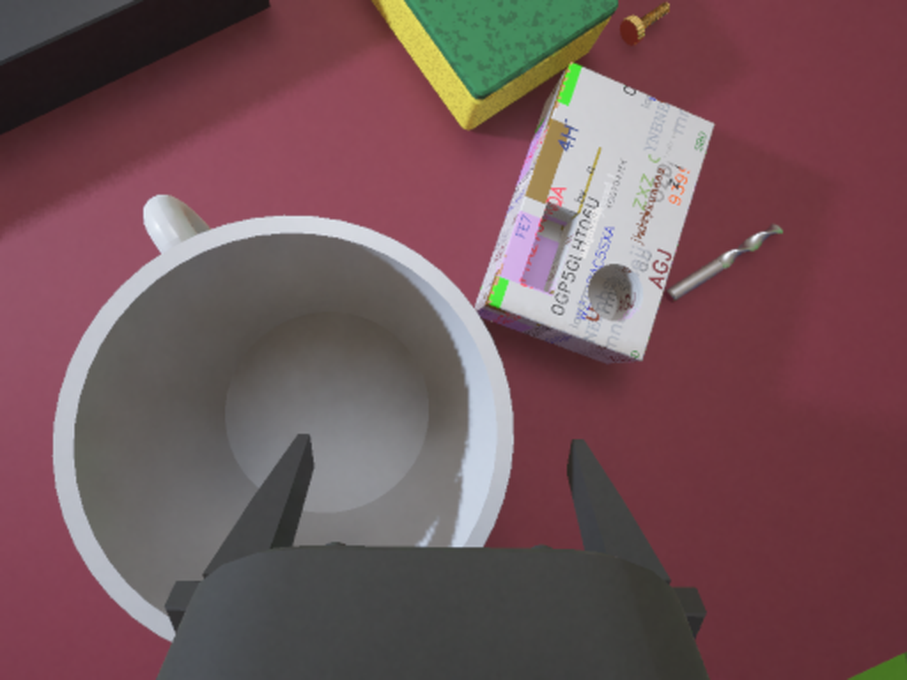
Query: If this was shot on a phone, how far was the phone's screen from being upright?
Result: around 81°
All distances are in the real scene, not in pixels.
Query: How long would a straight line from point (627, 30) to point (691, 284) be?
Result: around 11.9 centimetres
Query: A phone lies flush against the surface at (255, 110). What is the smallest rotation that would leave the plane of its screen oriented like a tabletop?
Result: around 0°
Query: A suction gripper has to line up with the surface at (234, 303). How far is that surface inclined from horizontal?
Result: around 86°
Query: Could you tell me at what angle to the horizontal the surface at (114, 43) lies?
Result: around 90°
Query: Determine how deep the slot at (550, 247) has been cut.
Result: around 1.8 centimetres
